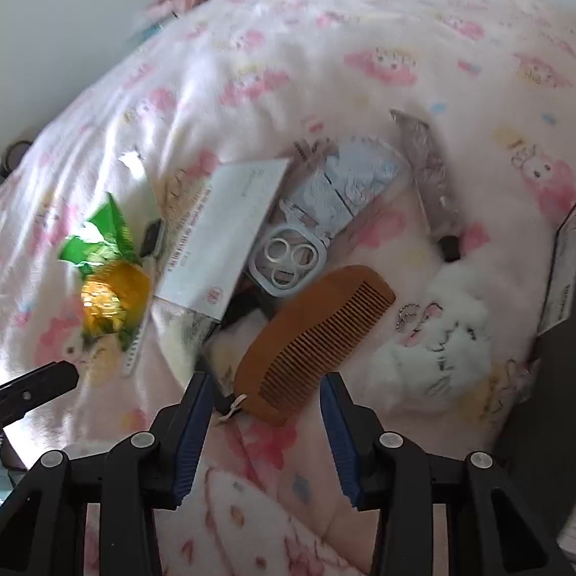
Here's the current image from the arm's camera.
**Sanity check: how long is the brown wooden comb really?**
around 12.0cm

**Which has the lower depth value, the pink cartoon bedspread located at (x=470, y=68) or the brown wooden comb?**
The brown wooden comb, I think.

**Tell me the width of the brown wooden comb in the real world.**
4.9cm wide.

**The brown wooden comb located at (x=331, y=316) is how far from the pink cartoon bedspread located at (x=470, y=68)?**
34.3cm

